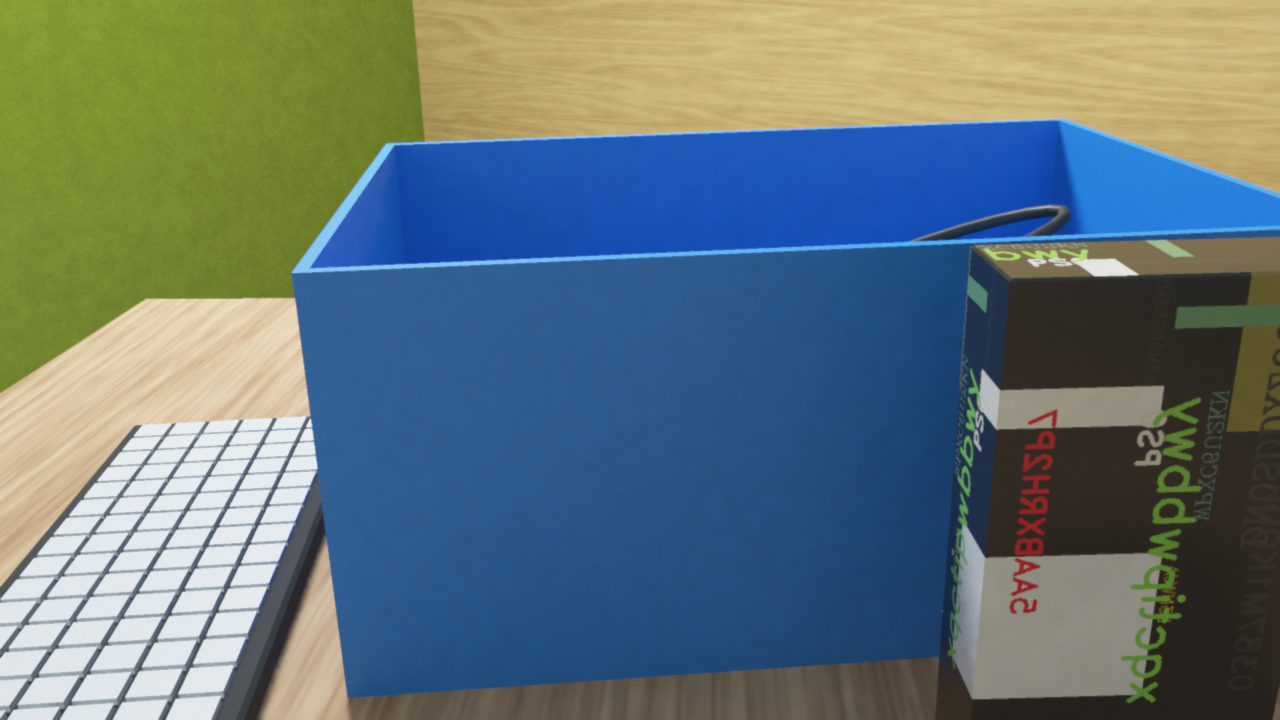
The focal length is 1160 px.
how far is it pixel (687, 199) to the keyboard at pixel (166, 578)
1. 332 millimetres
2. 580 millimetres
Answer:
1
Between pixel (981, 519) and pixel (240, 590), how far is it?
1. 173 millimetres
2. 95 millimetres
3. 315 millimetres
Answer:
3
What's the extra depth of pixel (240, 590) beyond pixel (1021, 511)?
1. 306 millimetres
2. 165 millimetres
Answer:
2
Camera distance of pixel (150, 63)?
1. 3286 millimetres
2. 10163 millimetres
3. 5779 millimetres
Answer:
1
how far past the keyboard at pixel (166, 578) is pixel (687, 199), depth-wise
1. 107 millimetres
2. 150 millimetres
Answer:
2
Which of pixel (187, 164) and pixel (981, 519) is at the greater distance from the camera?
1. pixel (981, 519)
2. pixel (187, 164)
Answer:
2
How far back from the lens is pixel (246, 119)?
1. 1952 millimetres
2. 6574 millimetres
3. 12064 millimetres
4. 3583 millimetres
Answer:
4
